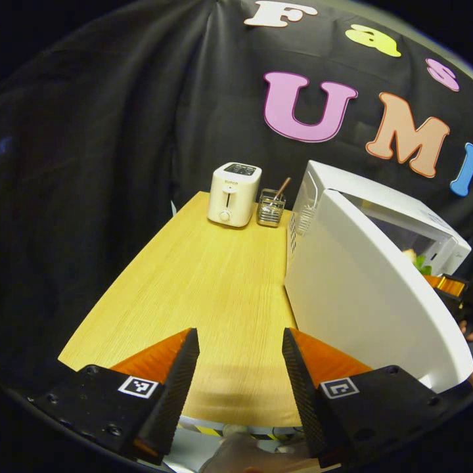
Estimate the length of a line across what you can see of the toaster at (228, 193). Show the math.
Real size ≈ 12.7 cm
Opposite edges: (210, 189), (255, 199)
Size in the image = sqrt((255 - 210)^2 + (199 - 189)^2) = 46 px
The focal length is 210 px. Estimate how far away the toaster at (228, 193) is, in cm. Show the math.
Distance from the camera = focal length * real size / size in the image = 210 * 12.7 / 46 = 58.0 cm
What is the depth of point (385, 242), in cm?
19.1
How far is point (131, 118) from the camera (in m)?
0.462
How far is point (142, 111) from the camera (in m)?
0.488
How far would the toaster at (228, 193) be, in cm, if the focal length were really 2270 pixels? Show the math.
Distance from the camera = focal length * real size / size in the image = 2270 * 12.7 / 46 = 626.7 cm
